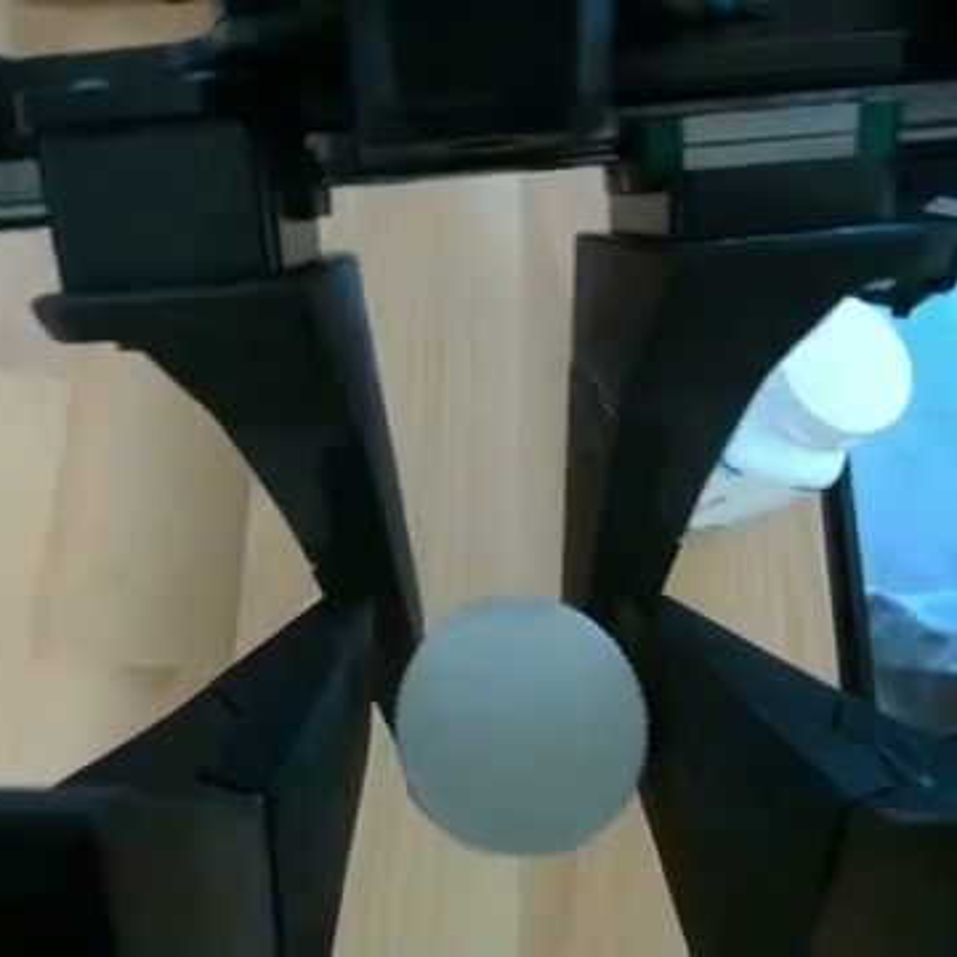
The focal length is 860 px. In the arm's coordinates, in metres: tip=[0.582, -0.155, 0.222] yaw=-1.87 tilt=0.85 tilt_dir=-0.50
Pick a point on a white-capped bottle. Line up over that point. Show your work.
White-capped bottle: pixel (522, 724)
Going straight down, the gripper lands at: (492, 634)
Gap right in the image ≈ 0.002 m
Gap up in the image ≈ -0.013 m
Image right, in the arm's axes = (cos(yaw), sin(yaw)) = (cos(-1.87), sin(-1.87)) = (-0.295, -0.956)
Image up, in the arm's axes = (-sin(yaw), cos(yaw)) = (0.956, -0.295)
Move = gap right × image right + gap up × image up = 0.002 × (-0.295, -0.956) + (-0.013) × (0.956, -0.295) = (-0.013, 0.002) m
Goal = tip + move = (0.582, -0.155) + (-0.013, 0.002) = (0.569, -0.153) m
Length of the move = √((-0.013)² + 0.002²) = 0.013 m
Lined up already (within 0.02 m)? 0.013 < 0.02, so yes
